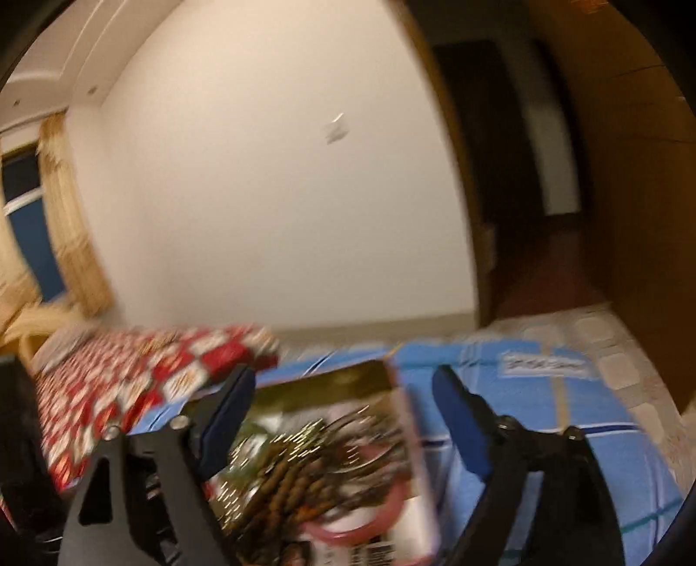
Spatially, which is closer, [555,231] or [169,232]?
[169,232]

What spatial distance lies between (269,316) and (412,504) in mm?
1513

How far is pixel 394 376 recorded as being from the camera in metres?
0.193

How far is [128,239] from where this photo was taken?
169.1 centimetres

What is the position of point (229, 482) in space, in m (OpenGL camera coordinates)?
(-0.090, -0.149, -0.163)

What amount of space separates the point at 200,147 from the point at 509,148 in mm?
2531

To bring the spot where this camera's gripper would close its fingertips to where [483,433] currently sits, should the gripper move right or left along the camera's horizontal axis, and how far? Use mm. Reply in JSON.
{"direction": "right", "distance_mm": 44}

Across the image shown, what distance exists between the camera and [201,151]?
1195 millimetres

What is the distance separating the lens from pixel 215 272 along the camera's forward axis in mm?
1536

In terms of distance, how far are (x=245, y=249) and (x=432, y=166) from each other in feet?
3.402

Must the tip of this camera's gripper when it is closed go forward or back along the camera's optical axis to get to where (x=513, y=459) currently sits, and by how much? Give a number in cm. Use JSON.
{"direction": "back", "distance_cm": 7.5}

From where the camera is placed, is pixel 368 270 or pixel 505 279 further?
pixel 505 279

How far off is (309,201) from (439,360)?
3.583 feet

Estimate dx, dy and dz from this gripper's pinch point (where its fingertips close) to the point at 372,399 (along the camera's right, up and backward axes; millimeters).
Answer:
(26, -49, -83)

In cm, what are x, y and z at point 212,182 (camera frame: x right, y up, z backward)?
(-71.0, 63.7, -126.4)

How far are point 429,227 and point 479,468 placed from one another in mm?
1113

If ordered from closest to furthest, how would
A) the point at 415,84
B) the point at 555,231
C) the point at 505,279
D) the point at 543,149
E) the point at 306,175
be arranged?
the point at 415,84
the point at 306,175
the point at 505,279
the point at 543,149
the point at 555,231

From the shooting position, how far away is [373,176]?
1037 millimetres

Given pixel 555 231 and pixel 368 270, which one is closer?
pixel 368 270

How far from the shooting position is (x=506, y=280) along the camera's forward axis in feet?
4.893

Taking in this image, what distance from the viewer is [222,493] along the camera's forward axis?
0.513 feet

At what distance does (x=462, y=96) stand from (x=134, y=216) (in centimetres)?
301.7

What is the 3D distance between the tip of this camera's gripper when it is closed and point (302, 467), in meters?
0.086

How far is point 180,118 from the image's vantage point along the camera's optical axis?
112.6cm

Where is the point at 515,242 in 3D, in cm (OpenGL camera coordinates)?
(157.1, 49.2, -198.4)

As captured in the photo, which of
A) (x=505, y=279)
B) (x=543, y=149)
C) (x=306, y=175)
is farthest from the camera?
(x=543, y=149)

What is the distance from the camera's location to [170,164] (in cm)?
127.9
